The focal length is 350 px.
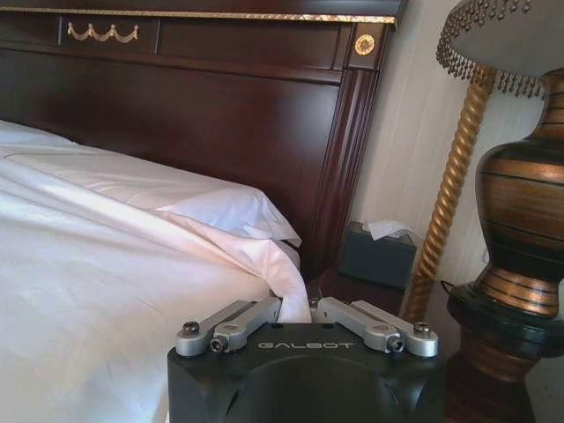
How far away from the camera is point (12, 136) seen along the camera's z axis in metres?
1.074

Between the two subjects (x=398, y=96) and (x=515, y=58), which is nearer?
(x=515, y=58)

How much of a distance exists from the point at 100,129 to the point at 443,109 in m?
1.098

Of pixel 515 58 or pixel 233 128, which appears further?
pixel 233 128

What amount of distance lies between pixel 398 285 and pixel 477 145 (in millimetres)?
395

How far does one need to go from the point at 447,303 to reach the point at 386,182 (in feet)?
1.116

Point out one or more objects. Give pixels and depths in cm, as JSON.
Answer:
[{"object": "tissue box", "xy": [379, 256], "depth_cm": 58.5}, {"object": "brass lamp", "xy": [520, 229], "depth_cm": 48.9}]

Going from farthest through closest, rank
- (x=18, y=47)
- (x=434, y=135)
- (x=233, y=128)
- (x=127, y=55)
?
1. (x=18, y=47)
2. (x=127, y=55)
3. (x=233, y=128)
4. (x=434, y=135)

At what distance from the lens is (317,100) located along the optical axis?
86.1 cm

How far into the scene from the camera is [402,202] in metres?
0.835

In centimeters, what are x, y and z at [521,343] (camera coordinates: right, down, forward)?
(34.7, 18.4, 48.8)

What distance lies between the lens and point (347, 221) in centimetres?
88.0

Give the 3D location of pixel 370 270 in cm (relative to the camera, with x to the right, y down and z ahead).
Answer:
(16.0, 9.6, 59.5)

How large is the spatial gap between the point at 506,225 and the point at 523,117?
347mm

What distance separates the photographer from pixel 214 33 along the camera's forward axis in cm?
96.9

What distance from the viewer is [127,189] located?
610 millimetres

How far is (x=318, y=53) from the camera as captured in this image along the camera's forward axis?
33.21 inches

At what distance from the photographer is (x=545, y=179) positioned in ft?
1.498
